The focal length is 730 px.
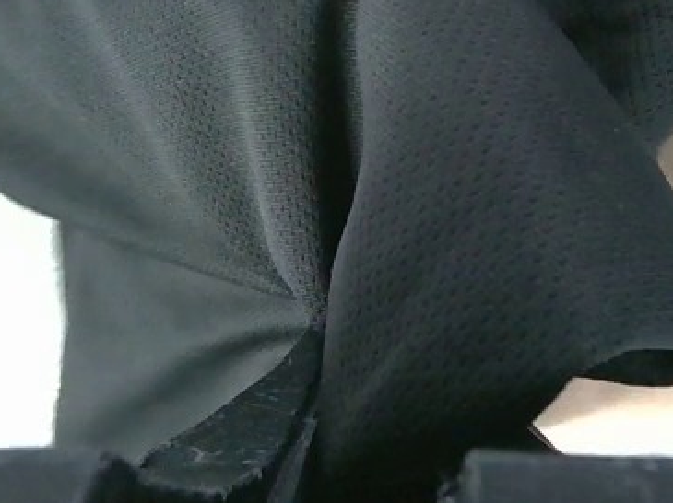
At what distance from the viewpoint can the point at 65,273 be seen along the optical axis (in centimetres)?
22.3

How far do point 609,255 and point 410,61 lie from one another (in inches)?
1.53

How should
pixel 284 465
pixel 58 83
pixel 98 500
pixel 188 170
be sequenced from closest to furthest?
pixel 98 500 < pixel 284 465 < pixel 188 170 < pixel 58 83

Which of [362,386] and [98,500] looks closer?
[98,500]

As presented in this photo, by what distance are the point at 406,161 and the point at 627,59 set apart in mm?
68

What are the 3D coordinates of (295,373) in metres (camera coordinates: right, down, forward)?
(-0.006, 0.017, 0.106)

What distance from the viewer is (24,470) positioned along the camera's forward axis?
0.035 m

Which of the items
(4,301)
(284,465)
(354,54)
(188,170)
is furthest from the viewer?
(4,301)

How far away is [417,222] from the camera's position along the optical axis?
0.092 m

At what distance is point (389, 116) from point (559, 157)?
2.4 centimetres

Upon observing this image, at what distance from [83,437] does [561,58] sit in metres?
0.176

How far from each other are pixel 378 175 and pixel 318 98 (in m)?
0.028

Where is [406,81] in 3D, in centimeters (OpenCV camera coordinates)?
(1.0, -2.4, 10.1)

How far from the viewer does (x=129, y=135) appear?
0.533 ft

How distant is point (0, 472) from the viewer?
3.5cm

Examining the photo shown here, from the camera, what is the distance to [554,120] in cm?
9.5

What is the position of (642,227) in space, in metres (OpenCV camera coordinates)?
(0.040, -0.003, 0.091)

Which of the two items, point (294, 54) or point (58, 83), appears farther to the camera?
point (58, 83)

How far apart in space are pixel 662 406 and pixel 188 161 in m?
0.144

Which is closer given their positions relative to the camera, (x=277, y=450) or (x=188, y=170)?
(x=277, y=450)

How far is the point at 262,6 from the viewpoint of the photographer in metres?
0.126

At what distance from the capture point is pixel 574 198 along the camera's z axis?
89 mm

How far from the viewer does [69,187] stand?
19.0cm
